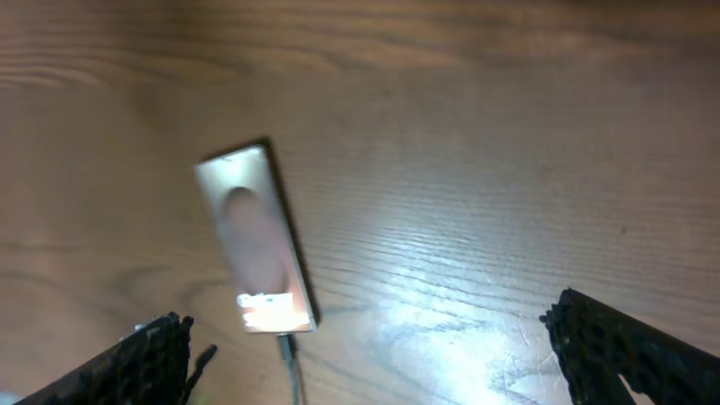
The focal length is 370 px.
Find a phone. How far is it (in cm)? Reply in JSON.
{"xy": [236, 176], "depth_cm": 30.3}
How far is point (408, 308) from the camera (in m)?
0.280
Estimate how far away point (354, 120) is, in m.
0.267
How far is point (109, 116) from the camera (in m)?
0.359
